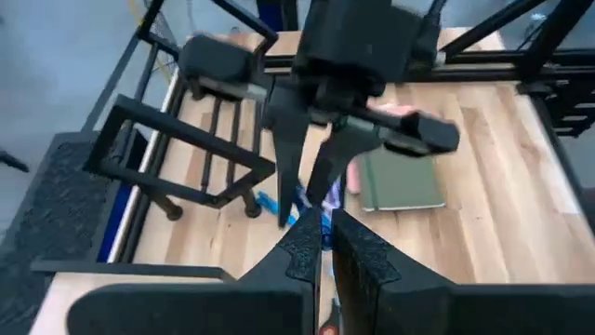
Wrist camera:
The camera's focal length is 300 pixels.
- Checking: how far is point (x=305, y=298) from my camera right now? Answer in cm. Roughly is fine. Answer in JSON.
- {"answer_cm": 3}
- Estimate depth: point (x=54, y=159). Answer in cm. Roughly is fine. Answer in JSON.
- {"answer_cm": 79}
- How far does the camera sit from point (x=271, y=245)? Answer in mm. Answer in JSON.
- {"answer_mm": 487}
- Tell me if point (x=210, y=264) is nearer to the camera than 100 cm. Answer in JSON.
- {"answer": true}
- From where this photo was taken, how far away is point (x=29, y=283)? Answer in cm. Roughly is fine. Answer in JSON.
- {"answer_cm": 63}
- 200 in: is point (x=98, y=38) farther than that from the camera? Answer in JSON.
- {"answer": false}
